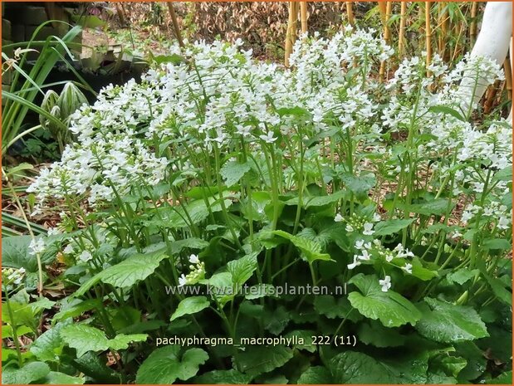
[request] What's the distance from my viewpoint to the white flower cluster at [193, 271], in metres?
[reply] 0.763 m.
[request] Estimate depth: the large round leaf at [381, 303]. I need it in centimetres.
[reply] 75.3 cm.
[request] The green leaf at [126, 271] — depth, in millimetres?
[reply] 775 mm.
